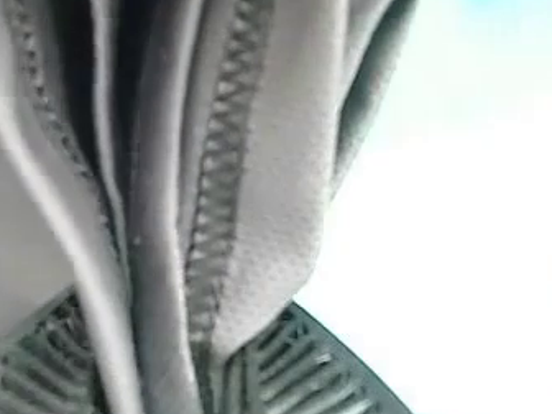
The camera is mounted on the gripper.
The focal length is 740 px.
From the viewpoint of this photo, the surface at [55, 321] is 0.09 m away.
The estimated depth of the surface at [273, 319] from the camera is 0.09 m.
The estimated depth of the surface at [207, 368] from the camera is 0.09 m.
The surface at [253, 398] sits 0.08 m from the camera.
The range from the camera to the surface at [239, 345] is 0.09 m.
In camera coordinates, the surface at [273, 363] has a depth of 0.08 m.
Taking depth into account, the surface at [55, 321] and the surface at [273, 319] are 0.03 m apart.
